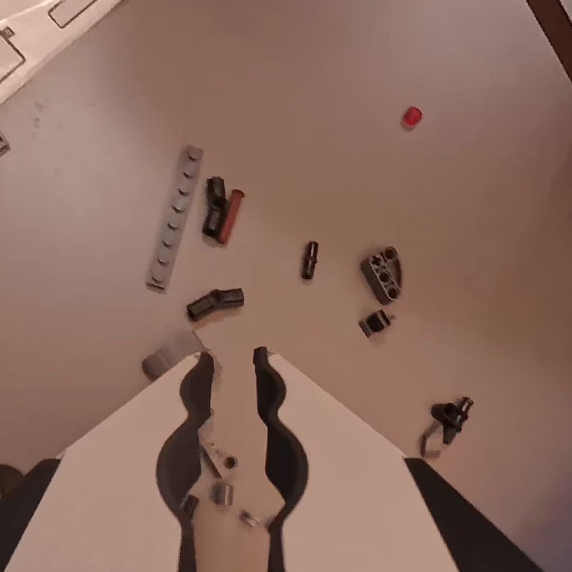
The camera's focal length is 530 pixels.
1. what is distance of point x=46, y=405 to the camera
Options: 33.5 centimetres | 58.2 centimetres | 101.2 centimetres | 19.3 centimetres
19.3 centimetres
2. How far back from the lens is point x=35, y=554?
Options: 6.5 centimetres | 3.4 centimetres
6.5 centimetres
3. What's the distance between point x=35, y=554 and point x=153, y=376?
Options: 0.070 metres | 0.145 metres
0.145 metres
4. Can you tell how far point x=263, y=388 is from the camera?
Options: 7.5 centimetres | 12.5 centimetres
12.5 centimetres
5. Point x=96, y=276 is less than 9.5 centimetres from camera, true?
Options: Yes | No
No
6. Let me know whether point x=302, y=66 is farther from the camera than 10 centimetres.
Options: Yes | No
Yes
